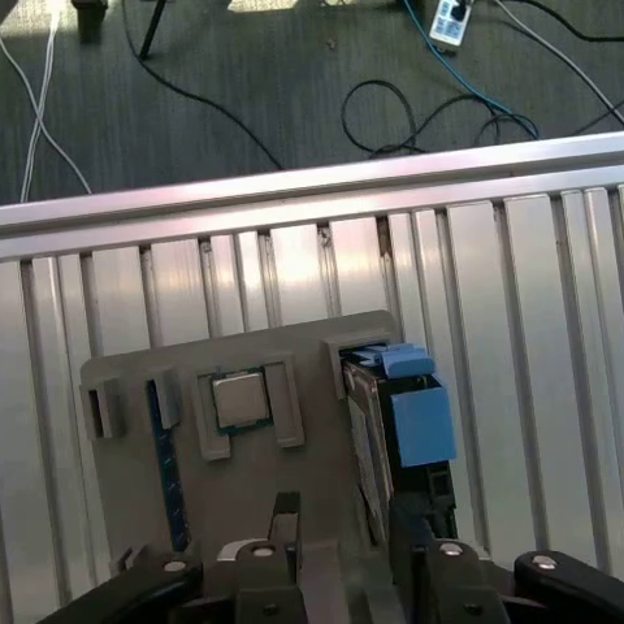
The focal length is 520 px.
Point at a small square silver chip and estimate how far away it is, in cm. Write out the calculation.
Location: (241, 399)
Edges: (235, 373), (245, 425)
Size in pixels = sqrt((245 - 235)^2 + (425 - 373)^2) = 53 px
Real size ≈ 3.4 cm
Depth = focal length * real size / size in pixels = 520 * 3.4 / 53 = 33.4 cm
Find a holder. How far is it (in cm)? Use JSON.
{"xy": [254, 352], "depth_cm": 33.4}
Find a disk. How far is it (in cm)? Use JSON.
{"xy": [407, 419], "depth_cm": 18.4}
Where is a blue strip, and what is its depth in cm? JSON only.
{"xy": [163, 455], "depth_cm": 31.2}
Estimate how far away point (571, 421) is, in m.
0.347
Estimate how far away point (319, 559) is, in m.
0.325
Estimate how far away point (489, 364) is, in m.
0.348
